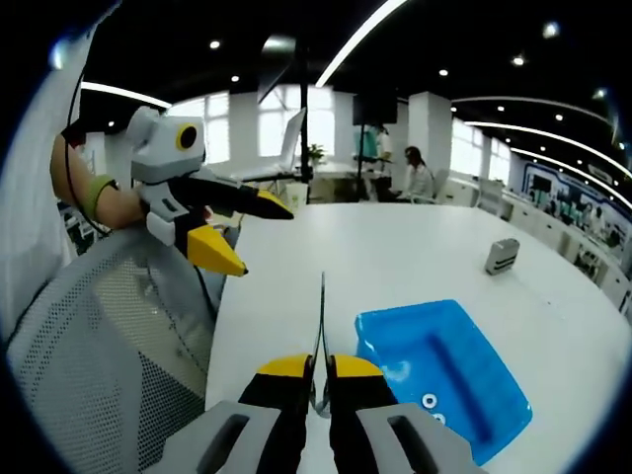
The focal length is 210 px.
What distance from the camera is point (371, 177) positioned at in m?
2.008

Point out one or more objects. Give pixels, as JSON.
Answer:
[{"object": "tweezers", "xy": [322, 306]}]

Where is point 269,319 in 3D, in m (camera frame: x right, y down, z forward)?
(-0.062, 0.082, 0.246)

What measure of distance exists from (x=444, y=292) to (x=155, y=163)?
40.0 cm

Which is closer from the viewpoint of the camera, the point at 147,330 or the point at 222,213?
the point at 147,330

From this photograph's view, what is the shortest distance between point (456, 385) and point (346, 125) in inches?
183.06

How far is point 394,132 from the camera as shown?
12.330ft

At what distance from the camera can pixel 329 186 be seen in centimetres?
306.5

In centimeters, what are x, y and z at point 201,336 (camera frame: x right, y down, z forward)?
(-14.2, 10.1, 21.2)

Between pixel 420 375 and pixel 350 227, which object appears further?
pixel 350 227

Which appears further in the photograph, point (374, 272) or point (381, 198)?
point (381, 198)

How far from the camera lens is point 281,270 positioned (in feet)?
1.138

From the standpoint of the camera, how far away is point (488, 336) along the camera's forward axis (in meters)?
0.194

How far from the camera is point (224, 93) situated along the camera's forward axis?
294.4 centimetres

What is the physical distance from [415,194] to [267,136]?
3130 millimetres

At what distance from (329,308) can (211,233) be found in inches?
7.19

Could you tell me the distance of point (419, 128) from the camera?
10.266ft

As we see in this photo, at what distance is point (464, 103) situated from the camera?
2.718 m
